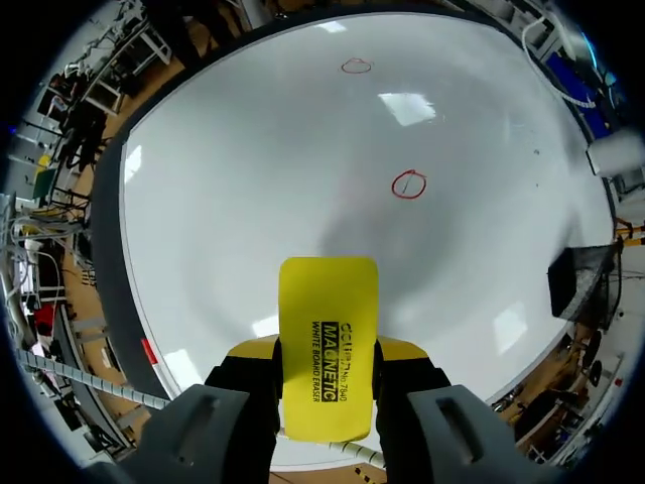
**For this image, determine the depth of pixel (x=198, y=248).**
The camera is 18.1 centimeters from pixel (x=198, y=248).

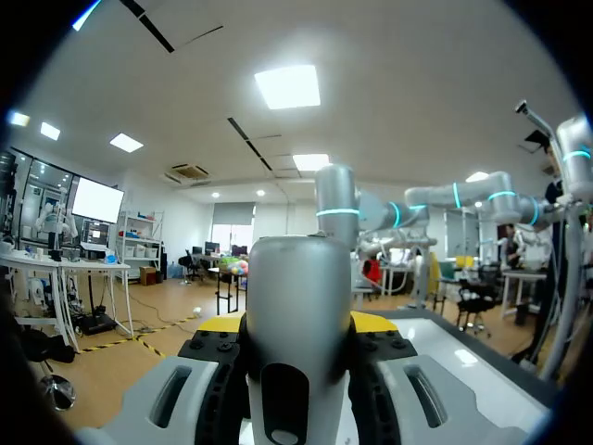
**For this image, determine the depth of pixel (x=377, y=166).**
The camera is 333.8 centimeters from pixel (x=377, y=166).

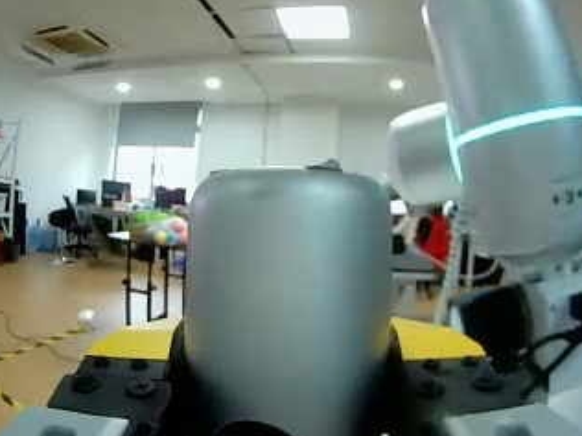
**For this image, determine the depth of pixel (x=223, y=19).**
The camera is 316.6 centimeters from pixel (x=223, y=19).

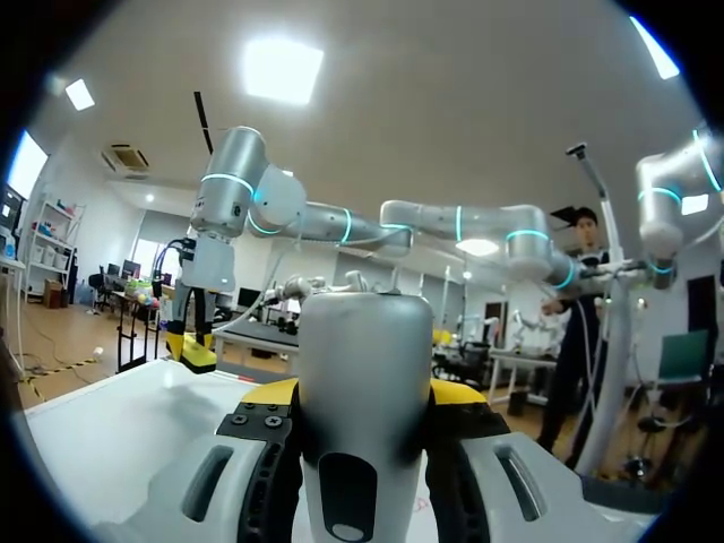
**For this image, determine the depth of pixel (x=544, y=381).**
The camera is 256.9 centimeters from pixel (x=544, y=381).

